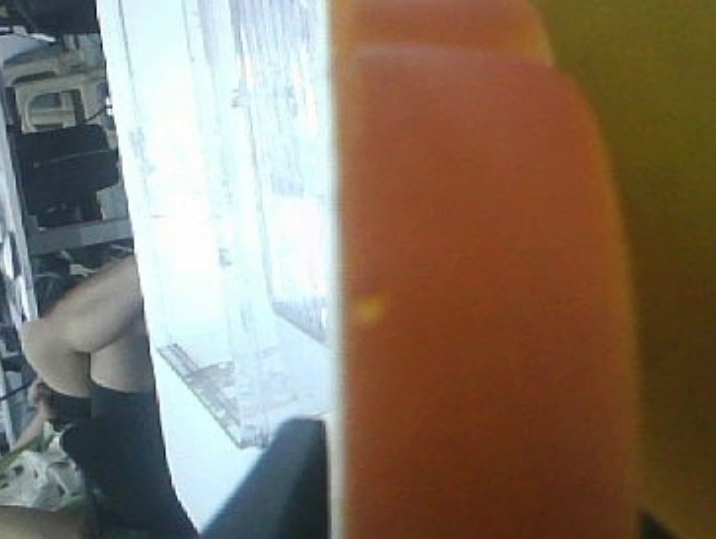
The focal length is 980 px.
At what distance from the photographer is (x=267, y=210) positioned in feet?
0.99

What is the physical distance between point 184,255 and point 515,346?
0.39 m

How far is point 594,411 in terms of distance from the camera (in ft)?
0.22

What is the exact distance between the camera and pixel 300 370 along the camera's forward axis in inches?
12.69

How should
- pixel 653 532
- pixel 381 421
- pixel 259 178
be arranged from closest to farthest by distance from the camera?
1. pixel 381 421
2. pixel 653 532
3. pixel 259 178

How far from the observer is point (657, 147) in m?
0.13

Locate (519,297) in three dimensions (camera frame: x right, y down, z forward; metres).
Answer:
(0.011, 0.002, 0.066)

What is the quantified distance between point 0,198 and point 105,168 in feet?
2.29

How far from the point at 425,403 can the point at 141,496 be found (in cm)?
210.3

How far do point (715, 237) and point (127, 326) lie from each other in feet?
6.61

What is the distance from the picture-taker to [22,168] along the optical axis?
8.095 ft

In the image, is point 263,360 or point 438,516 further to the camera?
point 263,360

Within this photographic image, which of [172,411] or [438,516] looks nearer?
[438,516]

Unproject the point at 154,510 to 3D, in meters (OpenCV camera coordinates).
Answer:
(-0.419, 0.497, 2.094)

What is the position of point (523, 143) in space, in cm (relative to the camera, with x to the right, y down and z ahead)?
(1.2, -0.9, 6.9)

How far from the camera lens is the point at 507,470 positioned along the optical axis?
0.07 meters

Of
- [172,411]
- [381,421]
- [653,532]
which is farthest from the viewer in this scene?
[172,411]

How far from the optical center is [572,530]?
0.217ft

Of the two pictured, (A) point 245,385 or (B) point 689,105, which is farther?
(A) point 245,385

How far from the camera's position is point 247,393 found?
303 millimetres

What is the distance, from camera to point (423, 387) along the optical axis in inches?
2.55

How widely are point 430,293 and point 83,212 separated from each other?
2.81 meters
